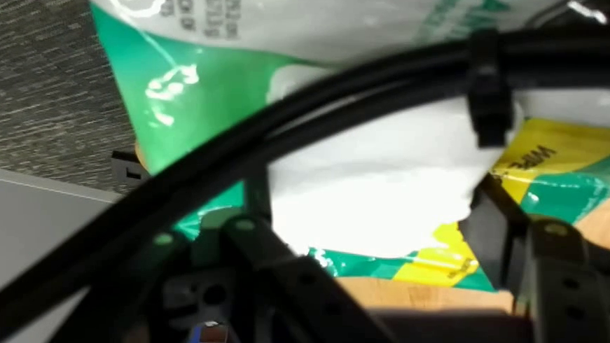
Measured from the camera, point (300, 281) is 9.8 cm away.
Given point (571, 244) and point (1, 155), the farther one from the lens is point (1, 155).
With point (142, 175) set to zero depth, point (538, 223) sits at -212.6 cm.
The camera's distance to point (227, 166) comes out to 12.2 cm.
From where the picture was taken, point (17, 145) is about 214.3 cm away.
